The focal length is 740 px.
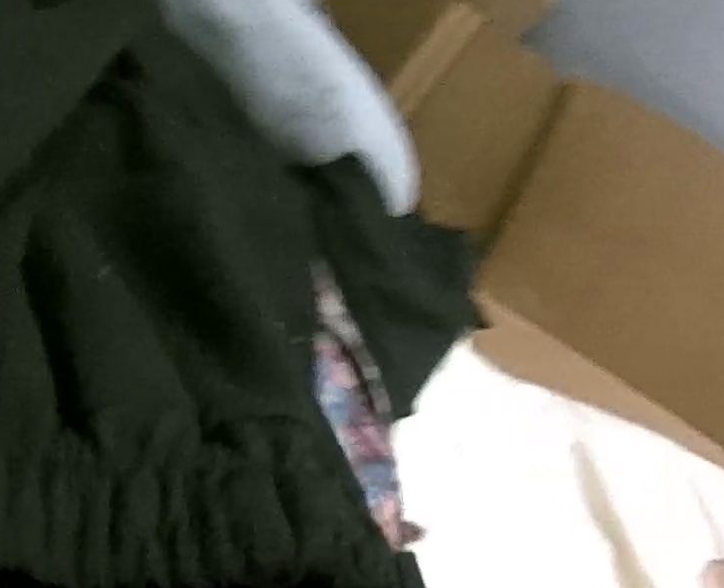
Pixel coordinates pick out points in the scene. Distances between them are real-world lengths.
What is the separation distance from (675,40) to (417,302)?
0.343m

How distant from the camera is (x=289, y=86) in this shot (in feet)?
1.201

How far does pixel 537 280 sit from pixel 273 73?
0.325 meters

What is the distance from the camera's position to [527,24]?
1.806ft

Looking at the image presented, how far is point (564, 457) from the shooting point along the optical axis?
42.4cm

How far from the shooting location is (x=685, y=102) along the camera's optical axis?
54.0 centimetres

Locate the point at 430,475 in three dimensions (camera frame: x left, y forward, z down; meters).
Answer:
(-0.033, 0.352, 0.086)

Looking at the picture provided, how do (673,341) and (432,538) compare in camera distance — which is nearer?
(432,538)

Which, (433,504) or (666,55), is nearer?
(433,504)

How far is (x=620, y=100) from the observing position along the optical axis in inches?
21.25

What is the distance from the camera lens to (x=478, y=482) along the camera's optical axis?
368mm

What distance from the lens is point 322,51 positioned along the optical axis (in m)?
0.379

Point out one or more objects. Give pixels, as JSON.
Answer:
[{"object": "black garment", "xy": [51, 334]}]

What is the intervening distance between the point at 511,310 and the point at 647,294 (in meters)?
0.115

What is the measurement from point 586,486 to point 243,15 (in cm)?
31.4

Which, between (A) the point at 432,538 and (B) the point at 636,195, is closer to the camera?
(A) the point at 432,538

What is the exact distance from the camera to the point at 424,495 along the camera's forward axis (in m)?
0.338

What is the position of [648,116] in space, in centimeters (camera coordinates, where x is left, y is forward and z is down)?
(-21.5, 53.5, -14.0)
